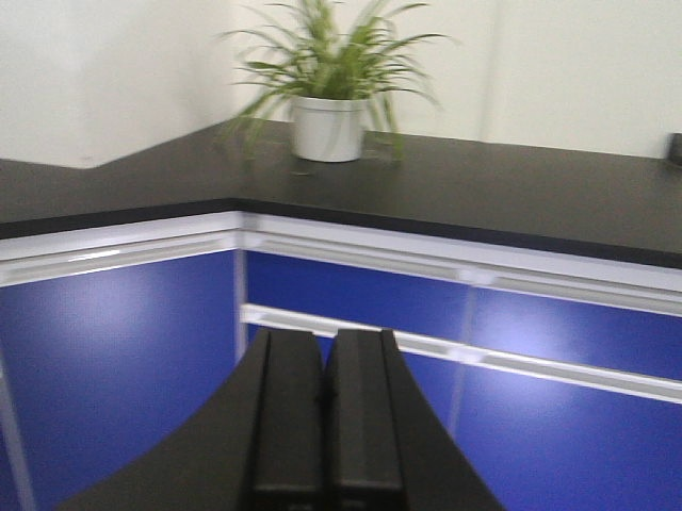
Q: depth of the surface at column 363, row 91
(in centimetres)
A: ~108.6 centimetres
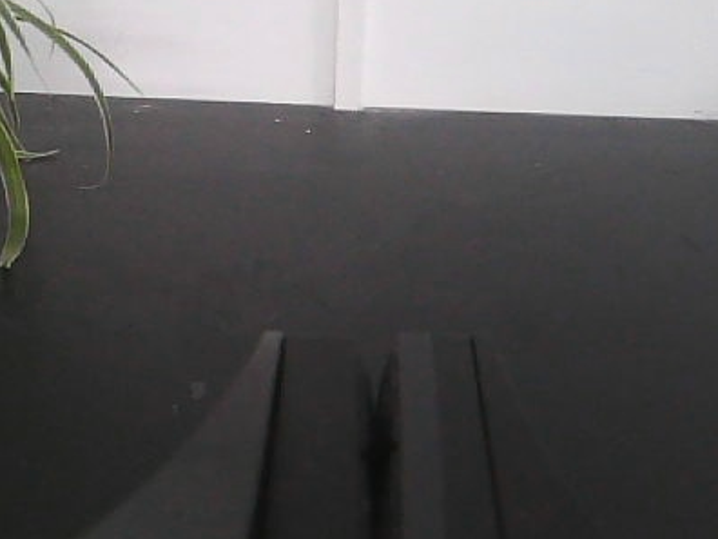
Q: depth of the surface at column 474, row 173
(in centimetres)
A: ~72.9 centimetres
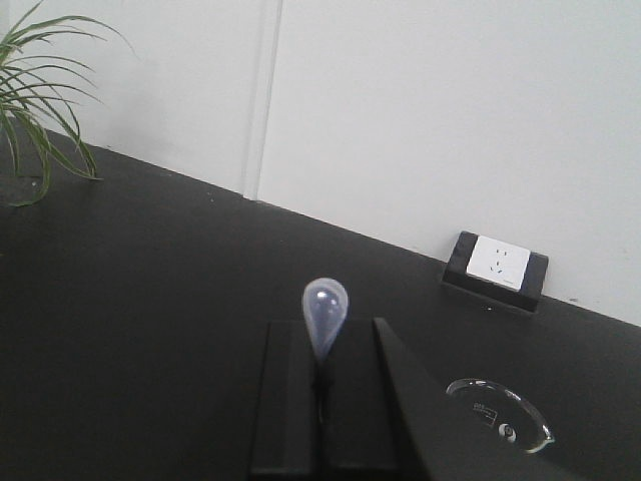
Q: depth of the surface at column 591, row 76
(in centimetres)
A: ~74.9 centimetres
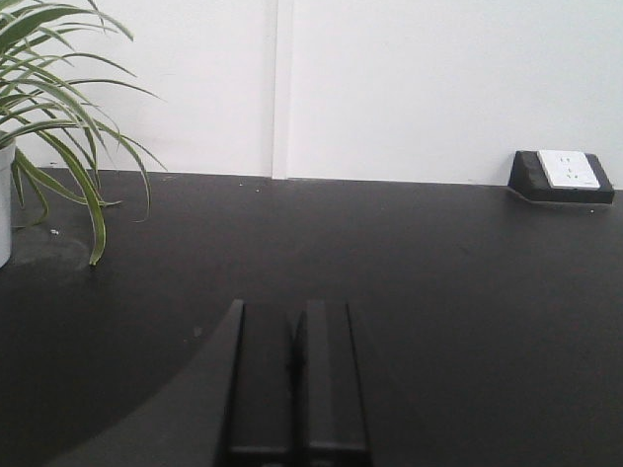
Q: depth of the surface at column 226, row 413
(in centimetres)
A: ~7.6 centimetres
